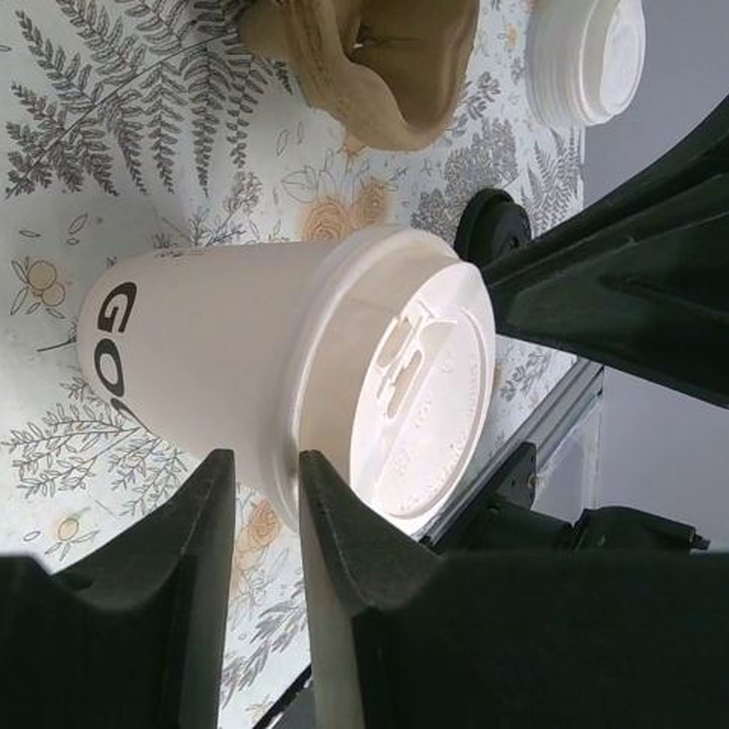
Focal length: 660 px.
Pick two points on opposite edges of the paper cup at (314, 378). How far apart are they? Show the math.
Real size: about 13.4 cm
Edge pixels: (87, 378), (491, 378)
Size in the image = 491 - 87 = 404 px
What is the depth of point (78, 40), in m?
0.21
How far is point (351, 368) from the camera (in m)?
0.15
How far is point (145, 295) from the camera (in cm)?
20.5
